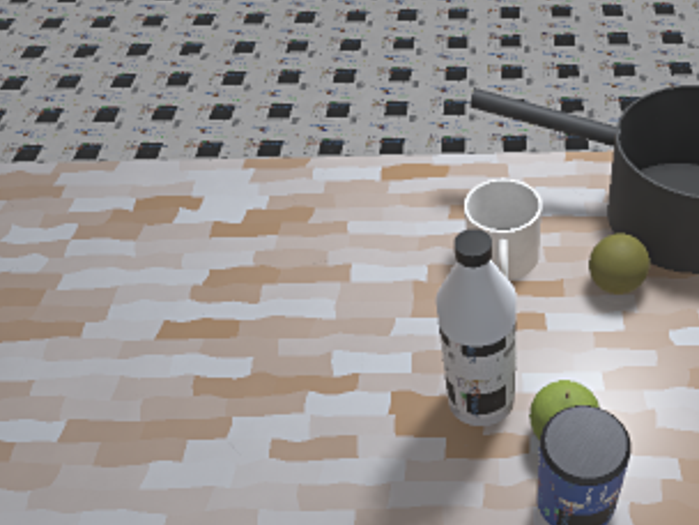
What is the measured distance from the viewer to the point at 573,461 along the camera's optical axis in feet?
1.78

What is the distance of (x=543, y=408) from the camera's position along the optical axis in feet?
2.10

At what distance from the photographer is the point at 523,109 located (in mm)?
825

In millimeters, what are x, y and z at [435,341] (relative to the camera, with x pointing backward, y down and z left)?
(-786, 86, -94)

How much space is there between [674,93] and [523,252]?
0.28m

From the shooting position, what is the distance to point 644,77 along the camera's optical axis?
88.85 inches

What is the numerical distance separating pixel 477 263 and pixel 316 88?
1.97 meters

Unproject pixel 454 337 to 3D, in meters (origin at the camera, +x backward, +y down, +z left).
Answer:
(-0.613, 0.063, -0.089)

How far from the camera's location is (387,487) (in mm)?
677

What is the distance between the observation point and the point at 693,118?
86.5 centimetres

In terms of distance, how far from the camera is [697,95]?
2.767 feet

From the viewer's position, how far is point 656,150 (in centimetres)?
90.0
